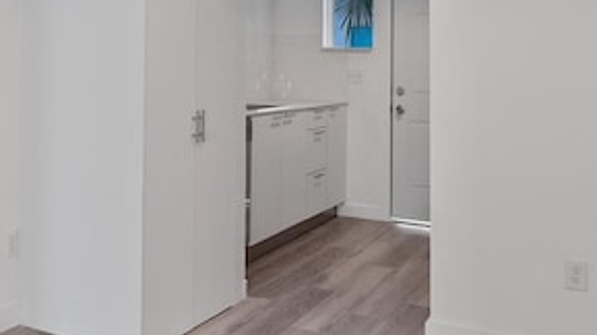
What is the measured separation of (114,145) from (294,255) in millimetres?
2053

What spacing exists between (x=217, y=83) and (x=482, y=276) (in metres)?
1.42

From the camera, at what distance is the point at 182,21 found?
318 centimetres

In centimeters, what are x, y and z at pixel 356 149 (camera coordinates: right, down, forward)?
(43, -15, 599)

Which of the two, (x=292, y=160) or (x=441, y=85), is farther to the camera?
(x=292, y=160)

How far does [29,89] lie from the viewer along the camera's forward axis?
125 inches

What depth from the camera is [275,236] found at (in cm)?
494

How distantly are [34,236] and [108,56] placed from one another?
0.91m

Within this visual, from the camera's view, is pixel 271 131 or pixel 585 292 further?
pixel 271 131

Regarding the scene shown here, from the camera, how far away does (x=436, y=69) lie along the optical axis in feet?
10.7

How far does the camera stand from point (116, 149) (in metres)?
3.00

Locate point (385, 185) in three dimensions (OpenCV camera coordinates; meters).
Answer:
(0.64, 0.12, 5.91)

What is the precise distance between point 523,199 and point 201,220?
1.37 meters

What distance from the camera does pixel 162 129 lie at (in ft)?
10.1

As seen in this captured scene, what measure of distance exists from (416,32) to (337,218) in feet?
5.10

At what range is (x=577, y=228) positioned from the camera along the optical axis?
3.15 meters

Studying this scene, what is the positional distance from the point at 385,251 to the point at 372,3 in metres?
2.00

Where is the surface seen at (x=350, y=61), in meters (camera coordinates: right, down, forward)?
(0.39, -0.85, 5.94)

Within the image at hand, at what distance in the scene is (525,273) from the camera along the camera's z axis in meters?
3.24

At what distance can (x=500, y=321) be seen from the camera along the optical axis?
329cm

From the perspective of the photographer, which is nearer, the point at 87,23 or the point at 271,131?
the point at 87,23
